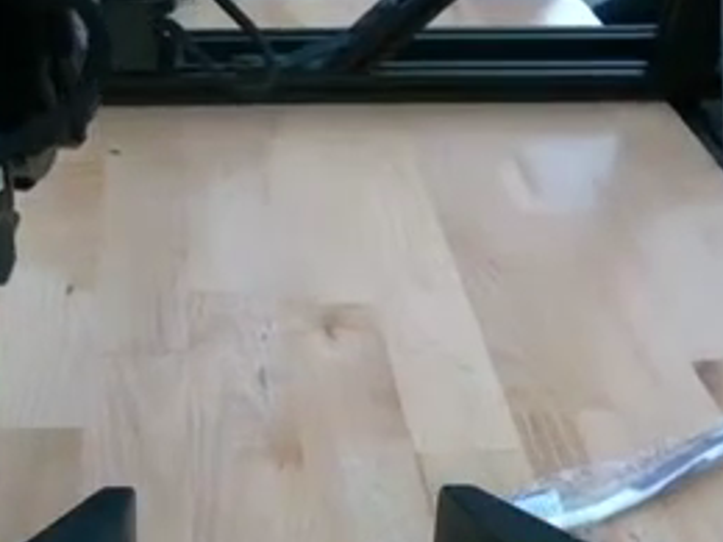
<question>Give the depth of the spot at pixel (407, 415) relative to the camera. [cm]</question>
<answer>39.6 centimetres</answer>
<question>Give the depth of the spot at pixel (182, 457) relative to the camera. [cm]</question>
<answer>36.1 centimetres</answer>
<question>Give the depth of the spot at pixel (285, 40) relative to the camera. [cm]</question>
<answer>62.9 centimetres</answer>
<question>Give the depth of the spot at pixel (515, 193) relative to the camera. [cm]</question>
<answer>54.8 centimetres</answer>
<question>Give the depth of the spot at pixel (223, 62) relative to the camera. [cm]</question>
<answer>60.1 centimetres</answer>
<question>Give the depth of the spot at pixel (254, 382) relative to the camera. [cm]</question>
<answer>40.0 centimetres</answer>
